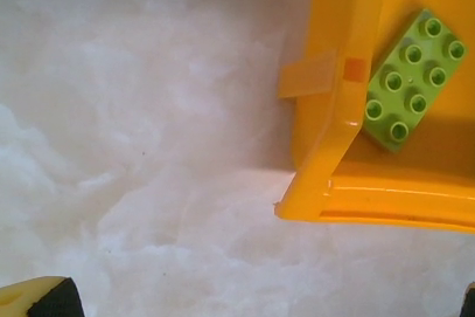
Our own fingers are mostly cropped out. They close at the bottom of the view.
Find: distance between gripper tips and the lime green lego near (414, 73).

Looks like 15.3 centimetres.

